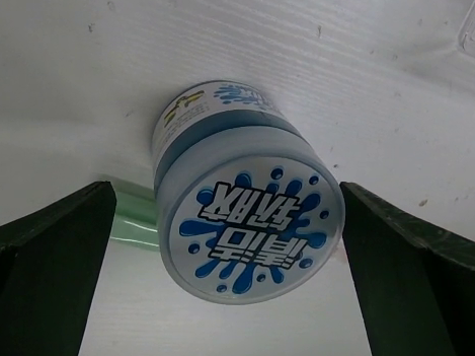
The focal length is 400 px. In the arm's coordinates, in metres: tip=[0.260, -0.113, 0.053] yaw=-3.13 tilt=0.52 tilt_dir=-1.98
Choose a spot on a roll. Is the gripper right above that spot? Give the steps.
Roll: pixel (242, 203)
Spot straight below the gripper: (224, 189)
Gap right in the picture ≈ 0.001 m
Gap up in the picture ≈ 0.008 m, ignoring height (the point only appears below the landing spot because of the viewpoint)
Picture right, in the arm's axes = (cos(yaw), sin(yaw)) = (cos(-3.13), sin(-3.13)) = (-1.000, -0.012)
Picture up, in the arm's axes = (-sin(yaw), cos(yaw)) = (0.012, -1.000)
Move = gap right × picture right + gap up × picture up = 0.001 × (-1.000, -0.012) + 0.008 × (0.012, -1.000) = (-0.001, -0.008) m
Target = tip + move = (0.260, -0.113) + (-0.001, -0.008) = (0.259, -0.121) m
Length of the move = √((-0.001)² + (-0.008)²) = 0.008 m
Lined up (within 0.02 m)? 0.008 < 0.02, so yes
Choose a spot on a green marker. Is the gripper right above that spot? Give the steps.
Green marker: pixel (128, 226)
Spot straight below the gripper: (224, 189)
Gap right in the picture ≈ -0.041 m
Gap up in the picture ≈ -0.040 m
Picture right, in the arm's axes = (cos(yaw), sin(yaw)) = (cos(-3.13), sin(-3.13)) = (-1.000, -0.012)
Picture up, in the arm's axes = (-sin(yaw), cos(yaw)) = (0.012, -1.000)
Move = gap right × picture right + gap up × picture up = -0.041 × (-1.000, -0.012) + (-0.040) × (0.012, -1.000) = (0.041, 0.040) m
Target = tip + move = (0.260, -0.113) + (0.041, 0.040) = (0.301, -0.073) m
Length of the move = √(0.041² + 0.040²) = 0.057 m
Lined up (within 0.02 m)? 0.057 ≥ 0.02, so no
